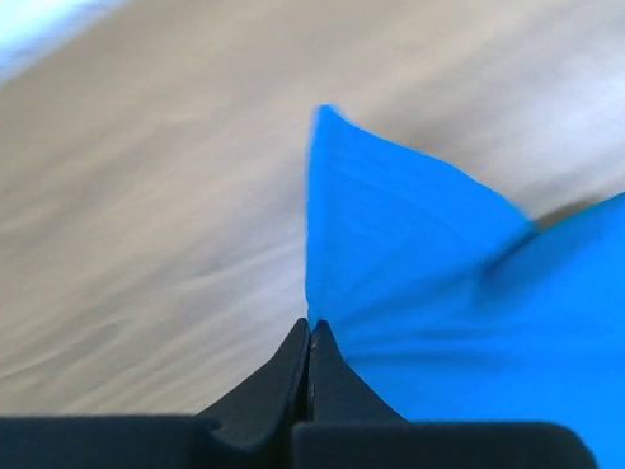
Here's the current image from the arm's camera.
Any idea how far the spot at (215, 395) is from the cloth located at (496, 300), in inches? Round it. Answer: 6
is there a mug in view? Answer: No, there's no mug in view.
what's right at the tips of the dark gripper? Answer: the edge of the blue fabric
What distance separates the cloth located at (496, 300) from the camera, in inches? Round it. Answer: 9
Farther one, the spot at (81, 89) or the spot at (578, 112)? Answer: spot at (81, 89)
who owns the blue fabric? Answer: The photo can't show who owns it.
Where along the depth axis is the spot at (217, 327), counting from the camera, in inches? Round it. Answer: 11
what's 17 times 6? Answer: 17 times 6 is 102.
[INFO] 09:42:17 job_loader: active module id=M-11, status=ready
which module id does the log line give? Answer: M-11
